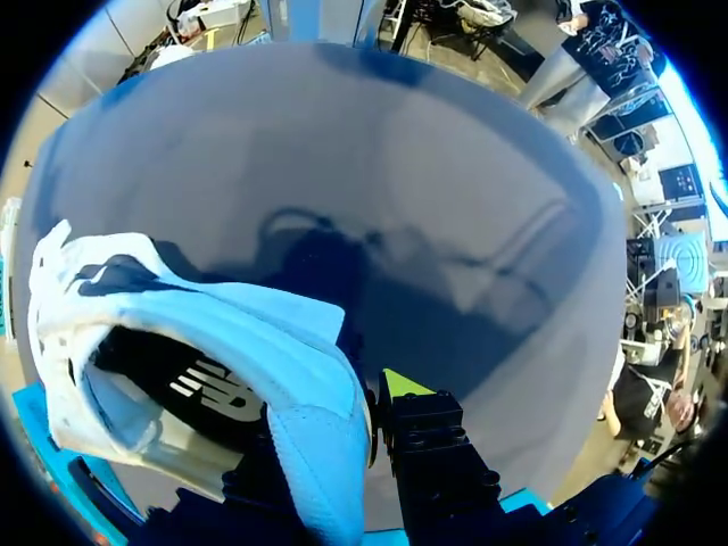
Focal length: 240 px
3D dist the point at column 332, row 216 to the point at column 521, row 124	30.1 cm
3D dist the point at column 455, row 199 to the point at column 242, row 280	20.3 cm
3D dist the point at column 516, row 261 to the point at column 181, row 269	32.9 cm
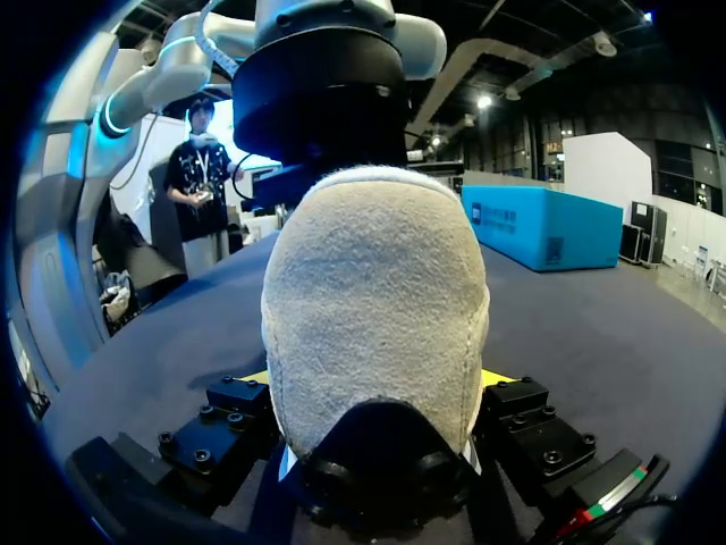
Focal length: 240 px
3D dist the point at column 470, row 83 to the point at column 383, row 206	629.4 cm
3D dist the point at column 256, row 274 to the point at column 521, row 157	657.5 cm
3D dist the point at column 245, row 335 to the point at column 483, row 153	729.7 cm
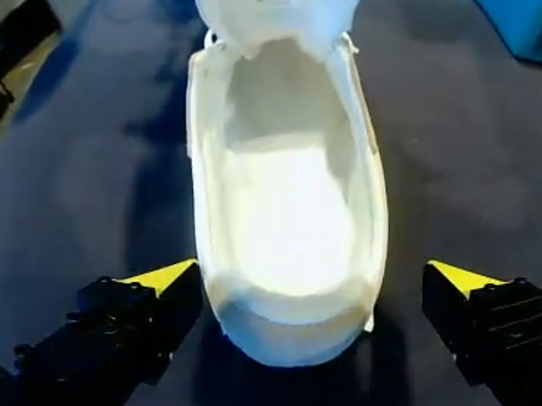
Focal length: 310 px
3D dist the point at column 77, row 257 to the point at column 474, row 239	30.9 cm
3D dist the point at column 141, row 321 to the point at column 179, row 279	3.1 cm
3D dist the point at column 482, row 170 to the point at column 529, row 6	22.6 cm
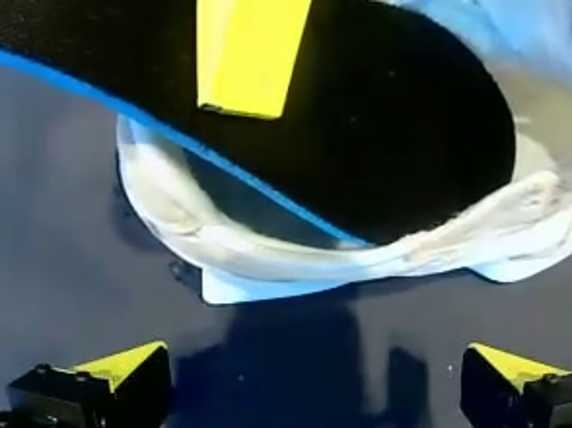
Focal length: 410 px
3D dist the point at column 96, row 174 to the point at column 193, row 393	13.2 cm
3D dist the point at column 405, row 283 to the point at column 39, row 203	21.4 cm
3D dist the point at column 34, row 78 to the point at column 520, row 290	33.6 cm
